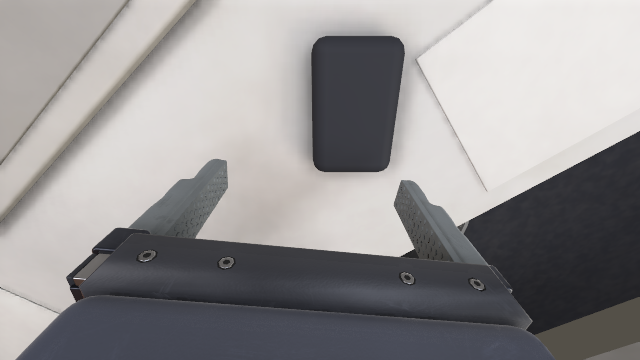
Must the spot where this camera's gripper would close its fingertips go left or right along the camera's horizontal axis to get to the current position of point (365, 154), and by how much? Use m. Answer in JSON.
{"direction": "right", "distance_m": 0.054}

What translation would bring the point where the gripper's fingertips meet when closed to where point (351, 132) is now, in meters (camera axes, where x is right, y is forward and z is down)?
(0.037, 0.098, -0.052)

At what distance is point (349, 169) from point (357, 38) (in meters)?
0.130

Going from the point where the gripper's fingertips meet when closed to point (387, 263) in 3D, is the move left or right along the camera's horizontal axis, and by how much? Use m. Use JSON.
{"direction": "right", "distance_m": 0.024}

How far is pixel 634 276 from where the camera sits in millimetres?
1472

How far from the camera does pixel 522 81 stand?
0.266 m

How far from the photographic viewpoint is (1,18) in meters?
0.219

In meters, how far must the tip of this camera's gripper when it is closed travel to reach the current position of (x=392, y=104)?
0.139

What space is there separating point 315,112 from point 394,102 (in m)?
0.080

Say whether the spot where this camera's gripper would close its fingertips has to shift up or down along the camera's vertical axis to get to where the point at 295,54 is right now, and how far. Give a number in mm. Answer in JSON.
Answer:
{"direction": "up", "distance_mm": 130}

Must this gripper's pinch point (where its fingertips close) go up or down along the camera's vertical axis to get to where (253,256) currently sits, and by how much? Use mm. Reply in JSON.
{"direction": "down", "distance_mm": 19}

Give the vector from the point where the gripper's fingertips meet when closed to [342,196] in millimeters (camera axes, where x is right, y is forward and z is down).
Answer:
(34, 169, 20)

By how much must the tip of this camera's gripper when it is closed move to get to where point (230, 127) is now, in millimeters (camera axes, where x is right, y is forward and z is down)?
(-99, 125, -63)

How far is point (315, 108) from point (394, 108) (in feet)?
0.263

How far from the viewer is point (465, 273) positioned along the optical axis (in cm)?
7.6

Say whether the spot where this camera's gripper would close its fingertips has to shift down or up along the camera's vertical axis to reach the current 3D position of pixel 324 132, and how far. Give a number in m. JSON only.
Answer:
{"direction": "up", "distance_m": 0.052}

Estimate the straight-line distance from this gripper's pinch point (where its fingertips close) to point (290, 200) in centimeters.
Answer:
17.7

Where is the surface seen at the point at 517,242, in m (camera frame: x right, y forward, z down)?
(1.060, 1.342, 0.335)

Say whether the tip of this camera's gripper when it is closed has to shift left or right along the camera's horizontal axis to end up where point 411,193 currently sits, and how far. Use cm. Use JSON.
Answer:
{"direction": "right", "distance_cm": 5.7}

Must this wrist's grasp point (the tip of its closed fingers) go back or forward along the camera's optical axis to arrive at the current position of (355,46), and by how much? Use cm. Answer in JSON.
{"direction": "forward", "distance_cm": 6.3}
